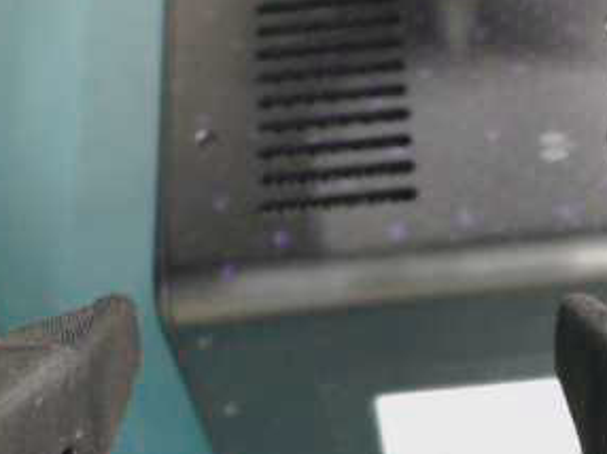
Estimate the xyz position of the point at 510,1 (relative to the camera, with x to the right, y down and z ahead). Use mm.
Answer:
(42, -46, 274)

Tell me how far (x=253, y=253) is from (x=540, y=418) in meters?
0.077

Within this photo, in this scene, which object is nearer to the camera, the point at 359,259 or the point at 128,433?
the point at 359,259

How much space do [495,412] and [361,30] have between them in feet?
0.273

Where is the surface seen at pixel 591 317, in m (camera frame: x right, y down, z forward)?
(0.033, 0.010, 0.152)

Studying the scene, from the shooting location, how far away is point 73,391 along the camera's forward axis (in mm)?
137

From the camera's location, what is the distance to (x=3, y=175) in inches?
21.04

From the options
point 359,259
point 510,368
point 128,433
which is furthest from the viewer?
point 128,433

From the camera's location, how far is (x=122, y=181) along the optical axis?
525 mm

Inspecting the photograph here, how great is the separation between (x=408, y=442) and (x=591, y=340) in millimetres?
144

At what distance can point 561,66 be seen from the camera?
0.859 feet

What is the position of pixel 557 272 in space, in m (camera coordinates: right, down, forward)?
(0.046, 0.008, 0.241)

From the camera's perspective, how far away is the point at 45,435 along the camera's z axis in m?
0.129

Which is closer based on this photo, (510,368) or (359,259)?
(359,259)

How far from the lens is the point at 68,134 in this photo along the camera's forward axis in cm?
54.3

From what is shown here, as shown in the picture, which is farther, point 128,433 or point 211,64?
point 128,433

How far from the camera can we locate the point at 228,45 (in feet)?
0.905

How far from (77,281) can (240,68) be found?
243mm

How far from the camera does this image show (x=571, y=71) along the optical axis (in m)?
0.261

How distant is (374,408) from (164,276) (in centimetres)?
5.7

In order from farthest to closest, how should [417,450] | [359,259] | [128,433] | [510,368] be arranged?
[128,433] > [417,450] > [510,368] > [359,259]

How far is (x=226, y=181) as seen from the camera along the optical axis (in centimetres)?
25.5

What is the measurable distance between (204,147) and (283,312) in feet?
0.123
